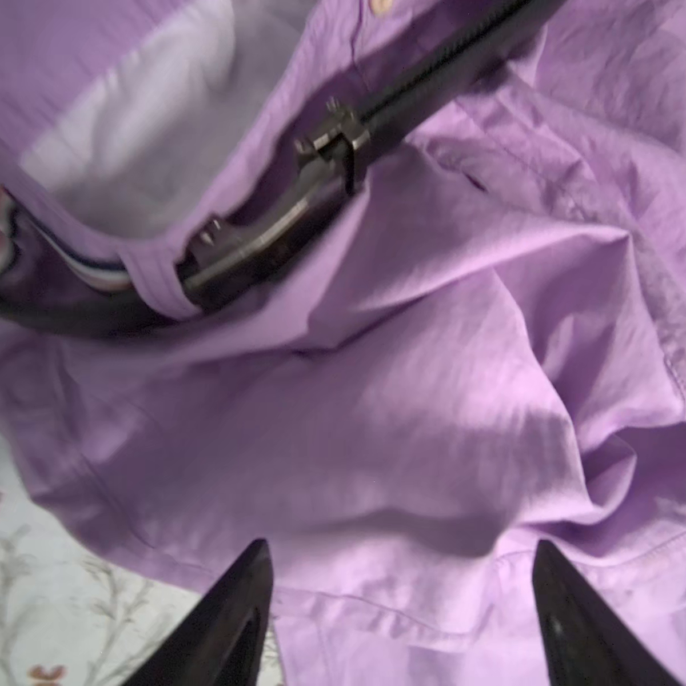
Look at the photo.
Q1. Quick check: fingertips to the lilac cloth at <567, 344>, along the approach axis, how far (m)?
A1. Looks like 0.073 metres.

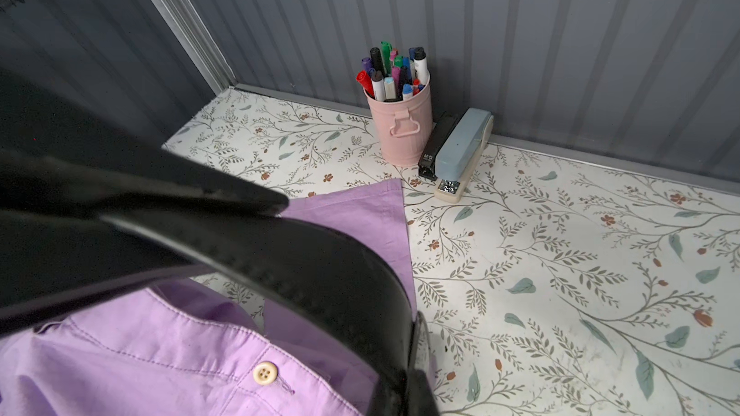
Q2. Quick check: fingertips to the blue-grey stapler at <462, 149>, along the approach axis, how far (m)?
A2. Looks like 0.338 metres.

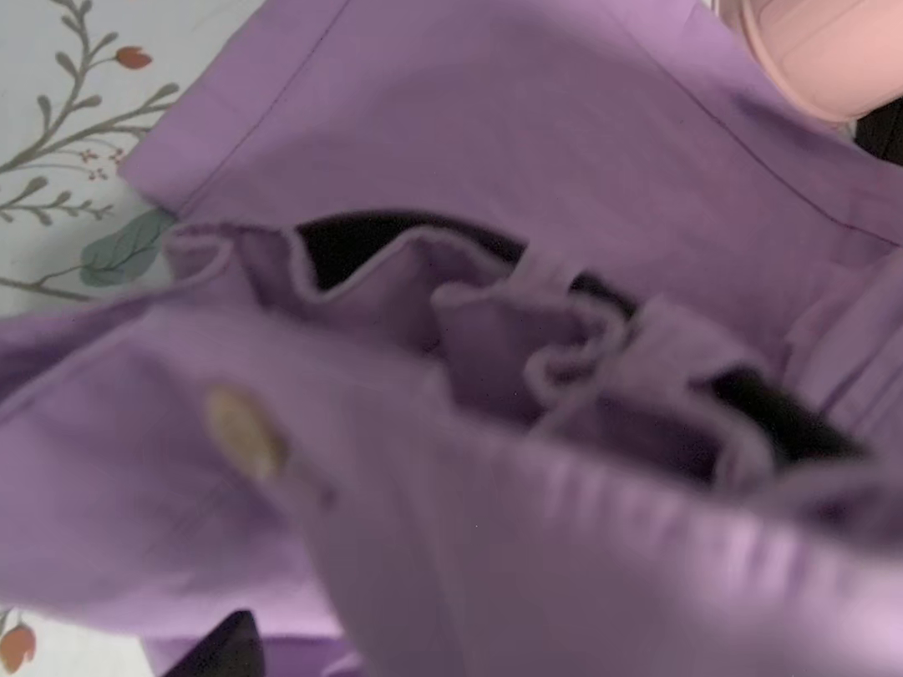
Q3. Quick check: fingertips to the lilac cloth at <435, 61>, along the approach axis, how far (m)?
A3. Looks like 0.157 metres.

